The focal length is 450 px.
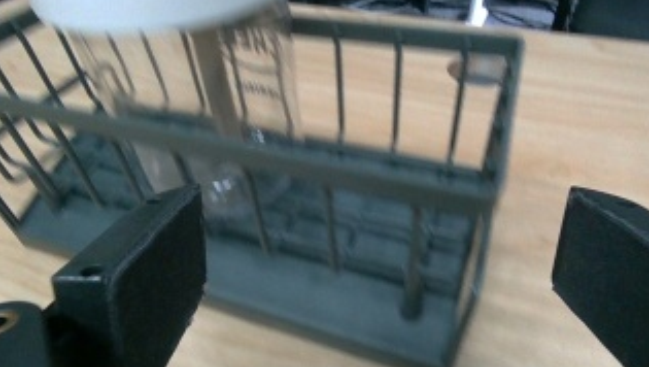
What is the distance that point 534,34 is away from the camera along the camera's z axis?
1.283 feet

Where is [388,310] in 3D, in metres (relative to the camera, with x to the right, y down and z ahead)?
(0.026, 0.051, 0.179)

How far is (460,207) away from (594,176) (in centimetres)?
18.7

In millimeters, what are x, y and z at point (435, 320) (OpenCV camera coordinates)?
(44, 54, 174)

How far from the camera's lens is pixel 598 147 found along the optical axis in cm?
27.3

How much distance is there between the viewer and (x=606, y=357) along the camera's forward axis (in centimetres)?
17.6

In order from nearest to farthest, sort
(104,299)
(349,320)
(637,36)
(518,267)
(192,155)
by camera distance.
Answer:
1. (104,299)
2. (192,155)
3. (349,320)
4. (518,267)
5. (637,36)

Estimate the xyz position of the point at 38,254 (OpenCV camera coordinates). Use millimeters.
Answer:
(-151, 38, 238)

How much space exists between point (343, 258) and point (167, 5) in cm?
11.6

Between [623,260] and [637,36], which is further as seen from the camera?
[637,36]

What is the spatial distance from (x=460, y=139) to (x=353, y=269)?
140mm

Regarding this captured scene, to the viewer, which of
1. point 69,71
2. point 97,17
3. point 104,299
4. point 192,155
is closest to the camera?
point 104,299

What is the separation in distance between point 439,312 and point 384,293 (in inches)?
0.91

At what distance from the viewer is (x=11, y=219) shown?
229 millimetres

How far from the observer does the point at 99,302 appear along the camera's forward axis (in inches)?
2.44

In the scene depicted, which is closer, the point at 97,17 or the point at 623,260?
the point at 623,260

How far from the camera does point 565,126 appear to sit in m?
0.291

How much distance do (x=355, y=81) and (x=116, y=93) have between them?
231 mm

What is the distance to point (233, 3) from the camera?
121 millimetres

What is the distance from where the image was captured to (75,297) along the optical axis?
62 millimetres

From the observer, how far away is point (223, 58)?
0.433 ft

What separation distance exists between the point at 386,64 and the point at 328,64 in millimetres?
47

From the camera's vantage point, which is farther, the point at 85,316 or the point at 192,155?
the point at 192,155
